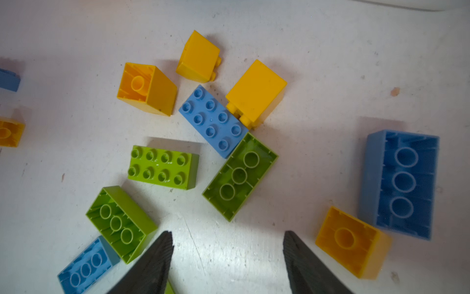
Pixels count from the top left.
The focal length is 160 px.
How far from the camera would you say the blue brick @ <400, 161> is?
approximately 11.7 cm

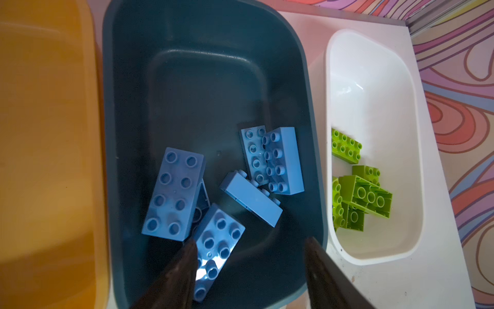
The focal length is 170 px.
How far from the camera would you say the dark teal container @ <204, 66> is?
approximately 19.7 cm

